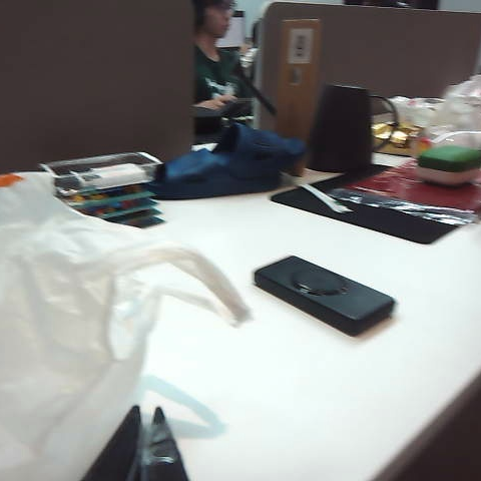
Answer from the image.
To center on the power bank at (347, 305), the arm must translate right.
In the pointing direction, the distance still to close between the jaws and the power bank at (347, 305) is 29.3 centimetres.
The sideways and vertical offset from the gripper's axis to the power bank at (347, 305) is 15.8 centimetres to the right and 18.8 centimetres down.
